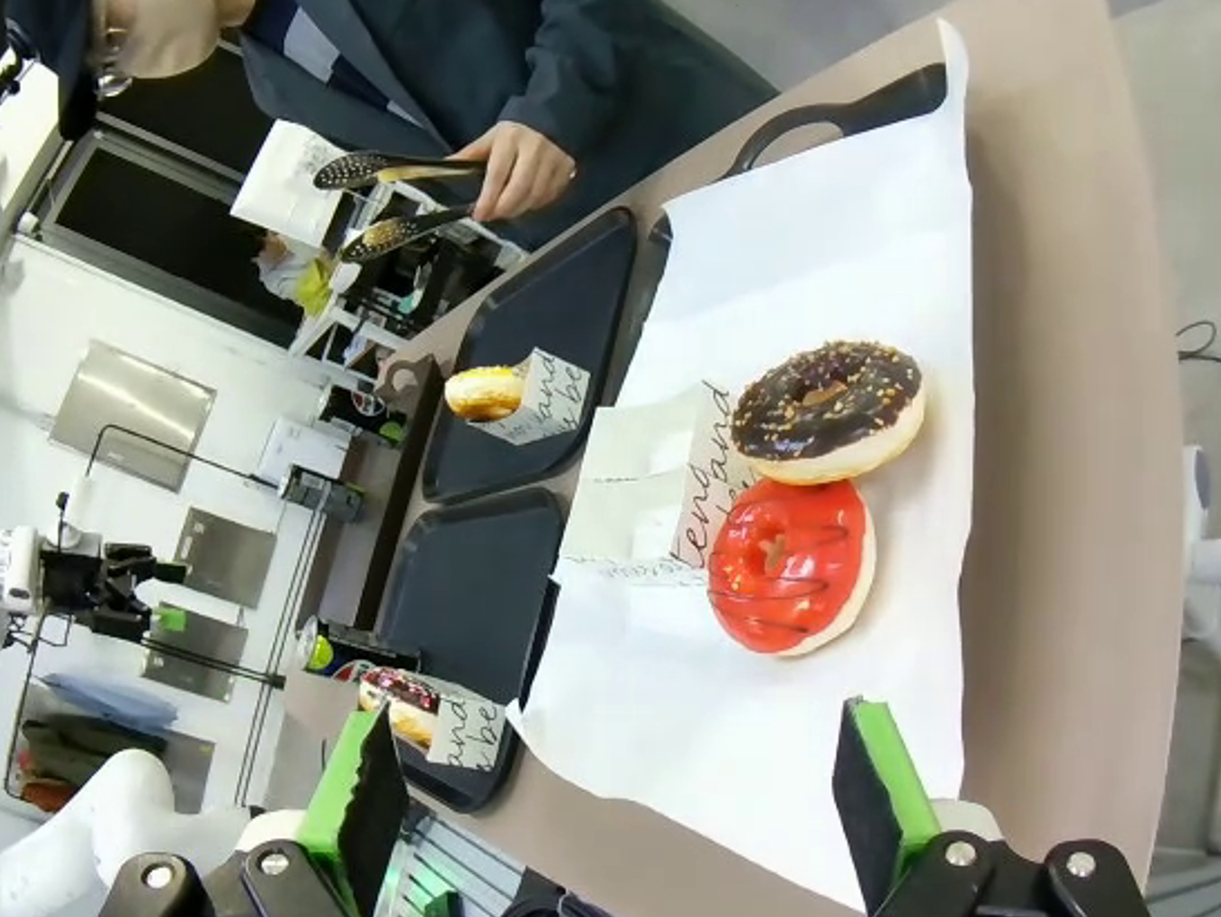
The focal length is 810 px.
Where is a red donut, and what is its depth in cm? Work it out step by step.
Position in the image: (794, 555)
Edge pixels: (790, 486), (790, 656)
Apparent size = 656 − 486 = 170 px
Physical size ≈ 8.0 cm
Depth = focal length × physical size ÷ apparent size = 810 × 8.0 ÷ 170 = 38.1 cm
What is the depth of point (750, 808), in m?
0.340
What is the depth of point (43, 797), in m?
3.381
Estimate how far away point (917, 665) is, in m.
0.302
